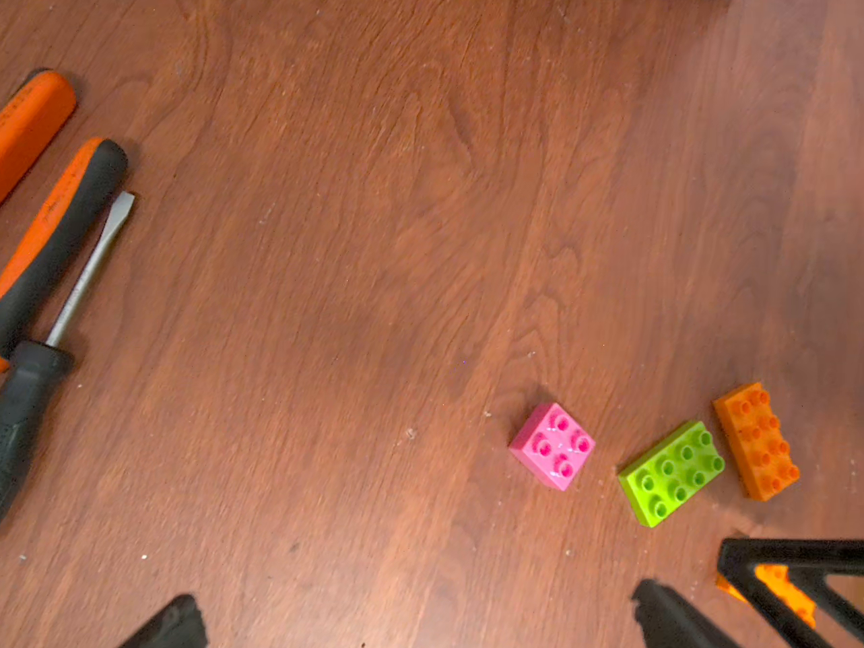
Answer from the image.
1. If this photo were mirrored horizontally, on which side of the gripper would the pink brick @ (551, 446) appear, right or left? Answer in JSON.
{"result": "left"}
2. Counting everything to the gripper's right as seen by the camera, is the lime-green brick @ (673, 471) one of the things counted? Answer in JSON.
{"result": "yes"}
3. Which direction, left or right, would a camera pan that heads toward the lime-green brick @ (673, 471)? Answer in JSON.
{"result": "right"}
